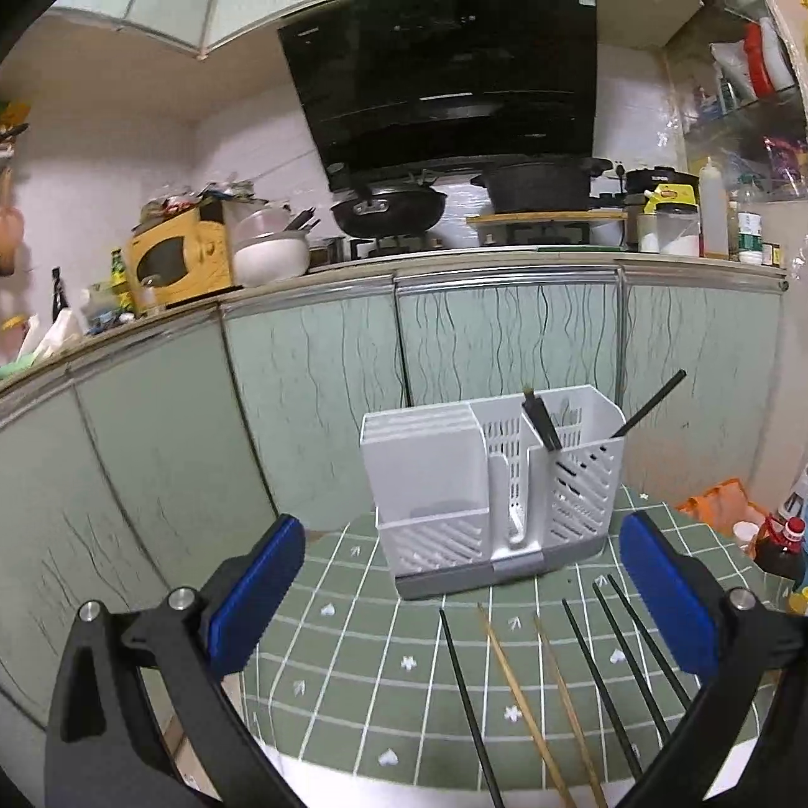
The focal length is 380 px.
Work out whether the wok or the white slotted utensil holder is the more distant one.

The wok

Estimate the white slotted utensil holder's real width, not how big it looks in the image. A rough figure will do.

24 centimetres

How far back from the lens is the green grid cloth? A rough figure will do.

30 centimetres

